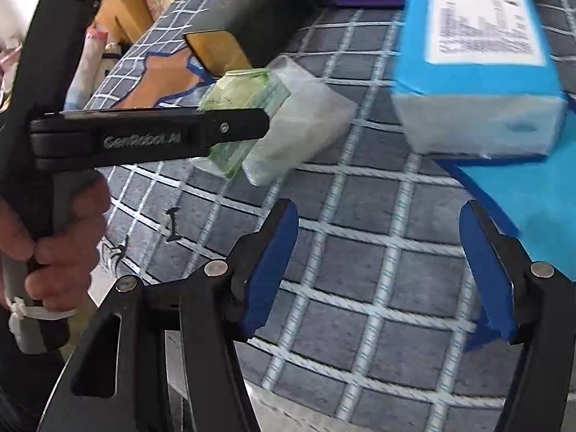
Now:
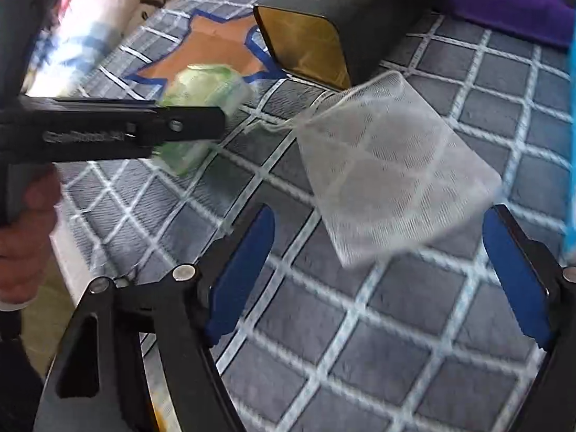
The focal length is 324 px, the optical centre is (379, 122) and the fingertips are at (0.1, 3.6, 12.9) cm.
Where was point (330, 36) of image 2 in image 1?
[234, 43]
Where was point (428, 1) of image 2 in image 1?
[311, 1]
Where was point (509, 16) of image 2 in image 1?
out of view
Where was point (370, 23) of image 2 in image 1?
[257, 27]
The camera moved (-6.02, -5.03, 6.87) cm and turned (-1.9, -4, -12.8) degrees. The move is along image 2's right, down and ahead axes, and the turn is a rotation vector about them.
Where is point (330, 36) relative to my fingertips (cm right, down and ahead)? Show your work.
Match in image 1: (234, 43)
Lens distortion: too large to triangulate
Depth by eye ≈ 18.4 cm
Right of the camera ≈ -2.9 cm
Down from the camera ≈ -5.1 cm
From the fingertips = (right, down, depth) - fingertips = (-2.9, -5.1, 18.4) - (0.1, 3.6, 12.9) = (-3.0, -8.7, 5.5) cm
Between the fingers? no
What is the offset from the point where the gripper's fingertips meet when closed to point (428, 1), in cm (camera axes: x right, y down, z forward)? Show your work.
Match in image 1: (311, 1)
Lens distortion: too large to triangulate
Depth by eye ≈ 25.8 cm
Right of the camera ≈ 4.2 cm
Down from the camera ≈ -10.2 cm
From the fingertips = (right, down, depth) - fingertips = (4.2, -10.2, 25.8) - (0.1, 3.6, 12.9) = (4.1, -13.8, 12.9) cm
Between the fingers? no
